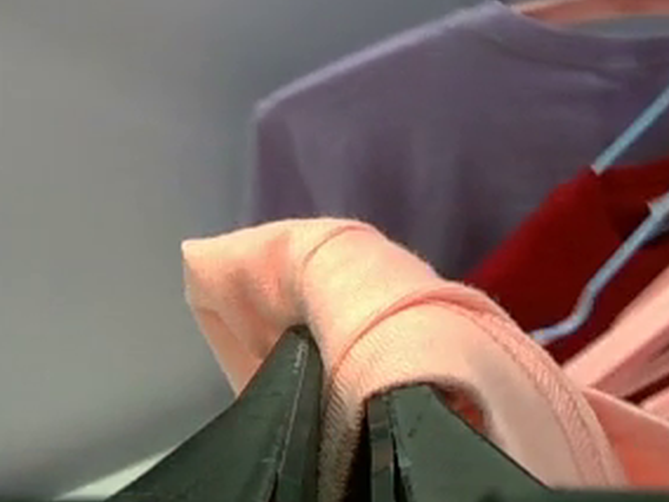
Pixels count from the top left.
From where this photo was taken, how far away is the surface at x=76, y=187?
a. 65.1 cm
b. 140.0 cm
a.
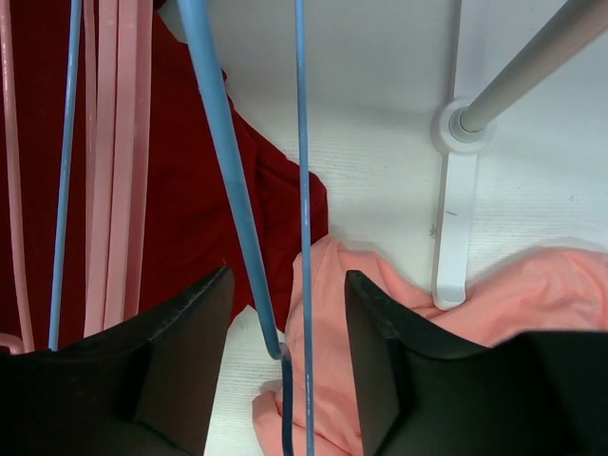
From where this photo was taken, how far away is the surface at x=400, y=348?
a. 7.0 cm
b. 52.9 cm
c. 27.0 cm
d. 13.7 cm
a.
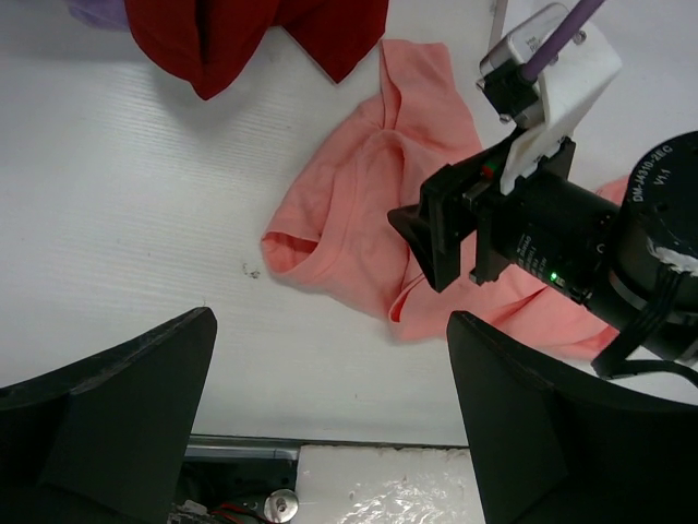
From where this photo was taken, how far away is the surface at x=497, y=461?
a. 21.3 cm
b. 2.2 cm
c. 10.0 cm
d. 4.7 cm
c.
